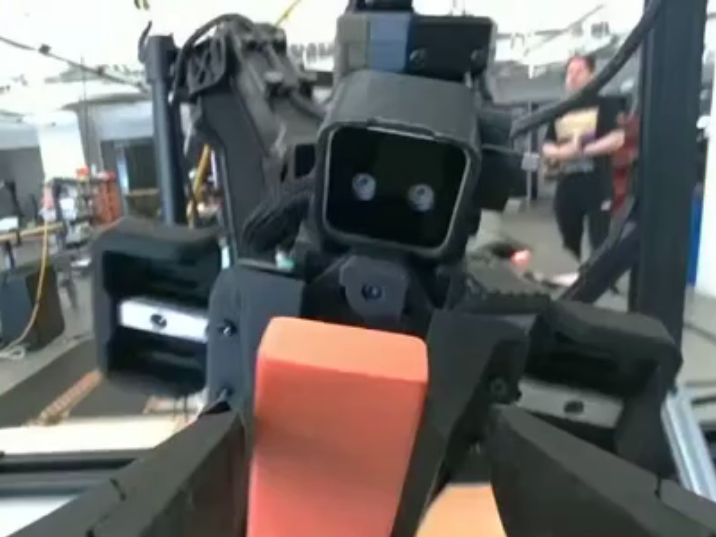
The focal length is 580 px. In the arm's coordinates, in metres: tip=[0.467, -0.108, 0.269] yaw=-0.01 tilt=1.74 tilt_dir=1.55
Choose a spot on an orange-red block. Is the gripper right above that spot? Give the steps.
Orange-red block: pixel (342, 375)
Where the gripper would land: (369, 465)
Error right in the picture ≈ -0.005 m
Error up in the picture ≈ -0.005 m (as if seen from straight overhead; perspective puts the point's pixel above the landing spot)
Picture right, in the arm's axes = (cos(yaw), sin(yaw)) = (cos(-0.01), sin(-0.01)) = (1.000, -0.010)
Picture up, in the arm's axes = (-sin(yaw), cos(yaw)) = (0.010, 1.000)
Move = error right × picture right + error up × picture up = -0.005 × (1.000, -0.010) + (-0.005) × (0.010, 1.000) = (-0.005, -0.005) m
Goal = tip + move = (0.467, -0.108) + (-0.005, -0.005) = (0.462, -0.113) m
Length of the move = √((-0.005)² + (-0.005)²) = 0.007 m
Lined up (within 0.02 m)? 0.007 < 0.02, so yes
